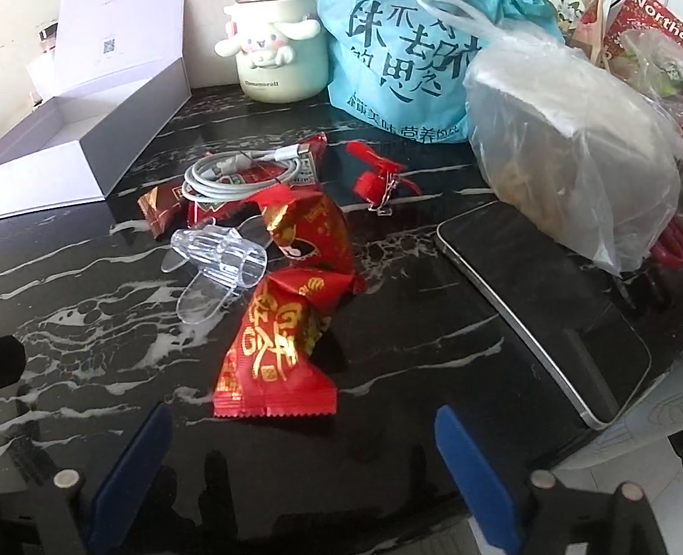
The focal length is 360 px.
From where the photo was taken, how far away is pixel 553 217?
19.5 centimetres

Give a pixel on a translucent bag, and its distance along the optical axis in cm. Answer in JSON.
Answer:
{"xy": [574, 173], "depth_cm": 16.0}

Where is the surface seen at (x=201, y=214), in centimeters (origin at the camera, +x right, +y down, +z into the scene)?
(-8.5, -4.0, 20.6)

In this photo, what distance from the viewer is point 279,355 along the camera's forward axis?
0.13 metres

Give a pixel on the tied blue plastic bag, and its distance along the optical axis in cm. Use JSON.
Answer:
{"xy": [399, 51], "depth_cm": 22.0}

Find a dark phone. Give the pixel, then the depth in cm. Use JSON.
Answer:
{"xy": [545, 307], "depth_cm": 16.8}

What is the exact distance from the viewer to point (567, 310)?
16.7cm

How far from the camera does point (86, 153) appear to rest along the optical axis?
0.21 meters

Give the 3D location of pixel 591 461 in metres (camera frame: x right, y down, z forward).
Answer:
(0.120, 0.081, 0.121)

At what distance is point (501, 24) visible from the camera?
21.0 centimetres

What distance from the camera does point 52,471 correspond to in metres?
0.11

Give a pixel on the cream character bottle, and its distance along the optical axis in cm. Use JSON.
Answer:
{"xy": [274, 36], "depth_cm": 26.6}

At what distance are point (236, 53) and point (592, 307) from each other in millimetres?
350

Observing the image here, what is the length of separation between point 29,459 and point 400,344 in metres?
0.20

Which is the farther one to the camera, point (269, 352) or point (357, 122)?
point (357, 122)

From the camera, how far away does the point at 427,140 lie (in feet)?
0.94

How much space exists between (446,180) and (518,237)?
0.246ft

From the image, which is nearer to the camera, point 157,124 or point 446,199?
point 446,199

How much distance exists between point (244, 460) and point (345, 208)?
16.0cm

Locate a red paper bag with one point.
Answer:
(671, 30)

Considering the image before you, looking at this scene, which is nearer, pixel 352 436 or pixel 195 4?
pixel 352 436

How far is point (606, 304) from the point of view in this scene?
6.74 inches
